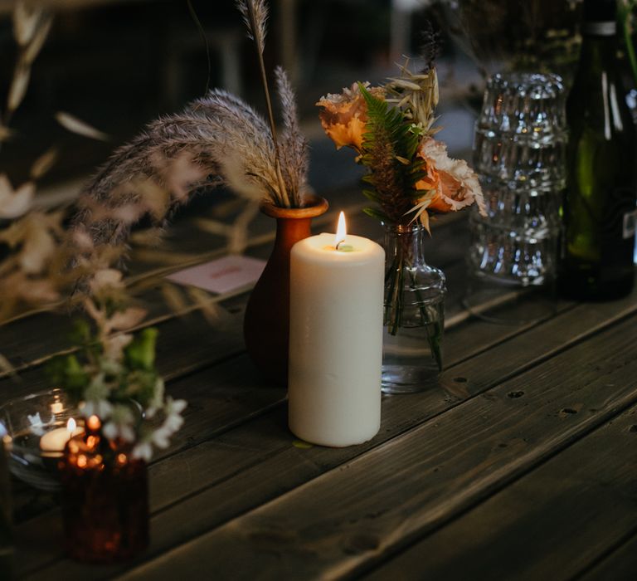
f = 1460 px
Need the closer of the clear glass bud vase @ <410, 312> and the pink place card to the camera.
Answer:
The clear glass bud vase, by the look of it.
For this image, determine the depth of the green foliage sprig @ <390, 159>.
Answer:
Around 109.2 centimeters.
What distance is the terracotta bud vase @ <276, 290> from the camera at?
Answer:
Estimated at 116.8 centimeters.
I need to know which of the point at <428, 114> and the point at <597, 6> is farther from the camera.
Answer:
The point at <597, 6>.
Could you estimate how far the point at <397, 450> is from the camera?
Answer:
Roughly 109.8 centimeters.
